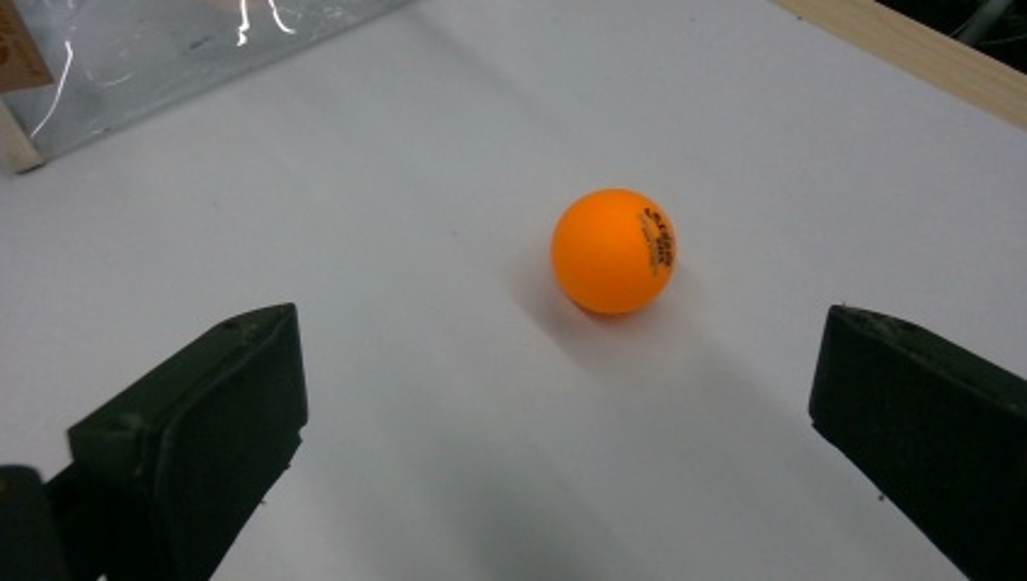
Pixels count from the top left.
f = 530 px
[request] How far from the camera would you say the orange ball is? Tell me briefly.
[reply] Roughly 0.15 metres from the viewpoint.
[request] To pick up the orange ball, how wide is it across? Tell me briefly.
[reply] Something like 0.04 metres.
